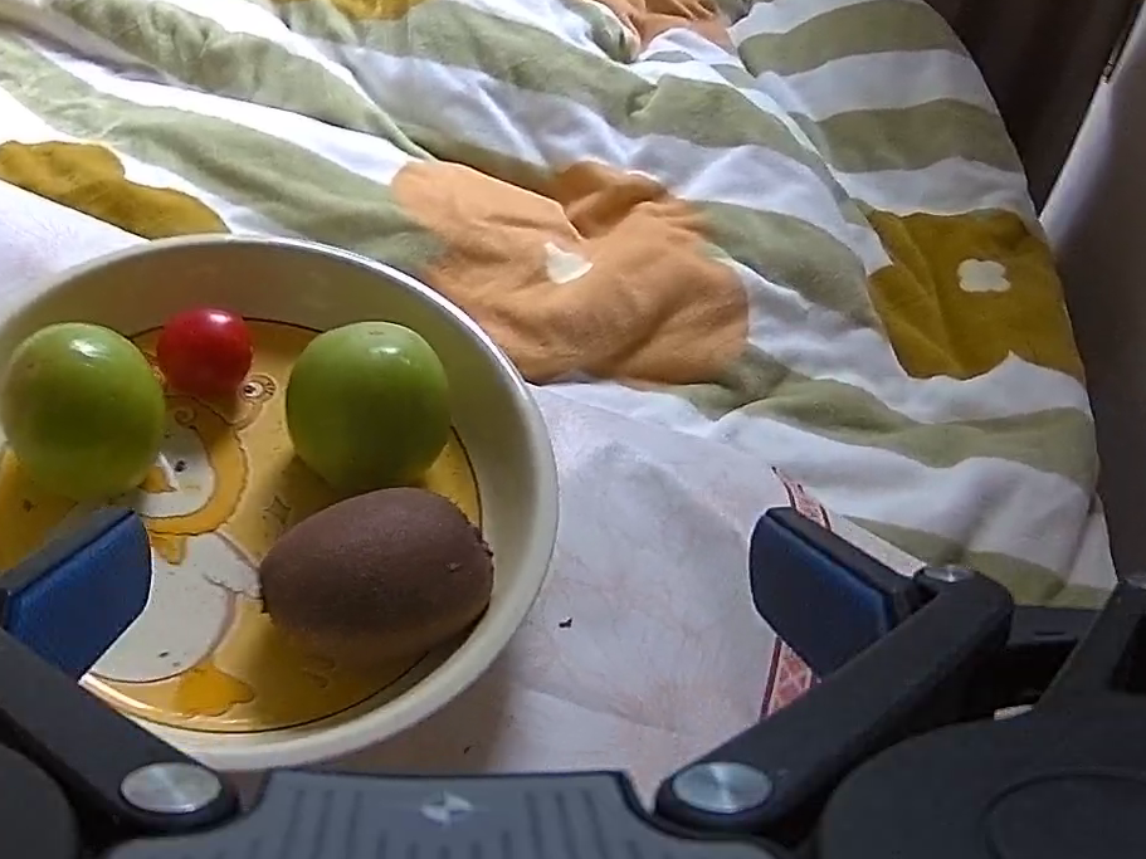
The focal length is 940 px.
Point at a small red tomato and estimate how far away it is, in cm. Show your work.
Position in the image: (201, 346)
Opposite edges: (158, 345), (252, 357)
Apparent span = √((252 − 158)² + (357 − 345)²) = 95 px
Actual span ≈ 3.3 cm
Distance from the camera = focal length × actual span / apparent span = 940 × 3.3 / 95 = 32.7 cm
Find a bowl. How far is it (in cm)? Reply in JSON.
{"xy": [306, 709], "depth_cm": 24.1}
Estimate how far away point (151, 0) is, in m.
0.846
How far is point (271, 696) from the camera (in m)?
0.244
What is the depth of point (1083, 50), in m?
1.019
